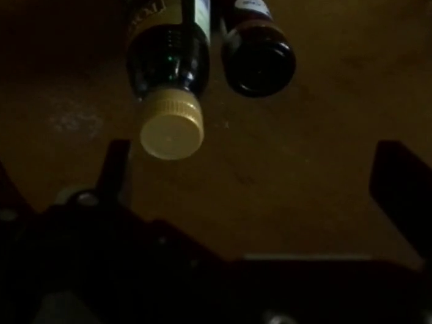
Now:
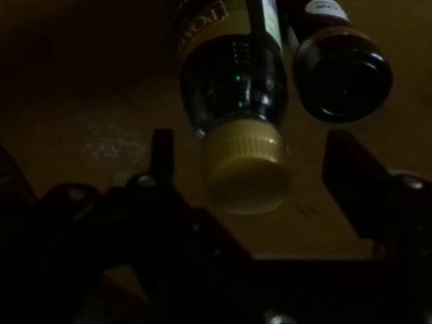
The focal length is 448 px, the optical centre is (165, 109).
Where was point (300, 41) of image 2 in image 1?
[228, 30]
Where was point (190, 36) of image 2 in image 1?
[135, 25]
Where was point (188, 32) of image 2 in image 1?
[134, 21]
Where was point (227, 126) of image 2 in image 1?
[158, 92]
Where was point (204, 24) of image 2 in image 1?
[146, 14]
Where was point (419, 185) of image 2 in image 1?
on the gripper
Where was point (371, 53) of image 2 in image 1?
[280, 42]
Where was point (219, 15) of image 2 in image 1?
[158, 8]
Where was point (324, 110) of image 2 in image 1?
[243, 86]
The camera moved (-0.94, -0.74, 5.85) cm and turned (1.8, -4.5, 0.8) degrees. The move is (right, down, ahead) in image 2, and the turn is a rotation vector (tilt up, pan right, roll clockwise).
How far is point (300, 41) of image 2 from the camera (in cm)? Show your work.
Same point in image 1: (228, 30)
Lens distortion: small
With the camera's turn undone = (228, 30) rotated by (-1.8, 4.5, -0.8) degrees = (263, 42)
Parallax in x = 263 - 300 = -37 px
Pixels from centre = 263 - 165 = 98 px
Depth = (focal length × move right - pixels from centre × move ahead) / parallax = (448 × (-0.94) - 98 × 5.85) / (-37) = (-421.12 - 573.3) / (-37) = -994.42 / (-37) = 26.9 cm
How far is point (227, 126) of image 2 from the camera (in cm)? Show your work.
Same point in image 1: (158, 92)
Lens distortion: small
With the camera's turn undone = (158, 92) rotated by (-1.8, 4.5, -0.8) degrees = (193, 106)
Parallax in x = 193 - 227 = -34 px
Pixels from centre = 193 - 165 = 28 px
Depth = (focal length × move right - pixels from centre × move ahead) / parallax = (448 × (-0.94) - 28 × 5.85) / (-34) = (-421.12 - 163.8) / (-34) = -584.92 / (-34) = 17.2 cm
